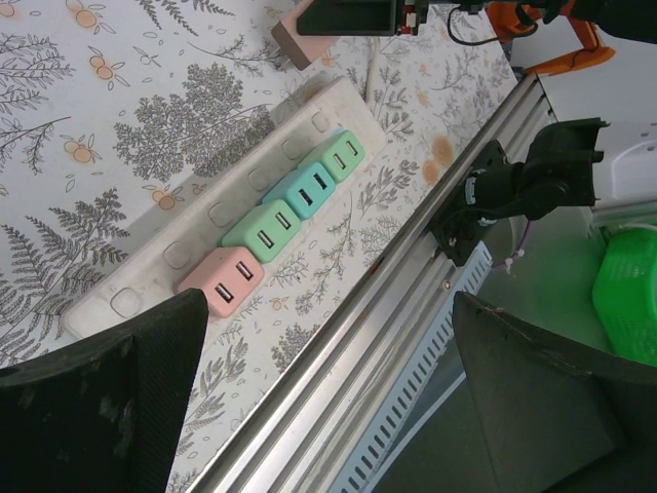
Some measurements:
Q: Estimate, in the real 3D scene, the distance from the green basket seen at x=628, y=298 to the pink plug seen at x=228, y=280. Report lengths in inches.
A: 27.7 inches
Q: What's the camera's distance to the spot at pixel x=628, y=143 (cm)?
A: 35.5 centimeters
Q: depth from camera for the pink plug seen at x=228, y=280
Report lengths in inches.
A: 9.1 inches
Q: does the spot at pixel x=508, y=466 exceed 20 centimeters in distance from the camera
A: no
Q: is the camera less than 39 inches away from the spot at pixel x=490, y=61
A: yes
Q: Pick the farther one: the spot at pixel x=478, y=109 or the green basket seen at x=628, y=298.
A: the green basket seen at x=628, y=298
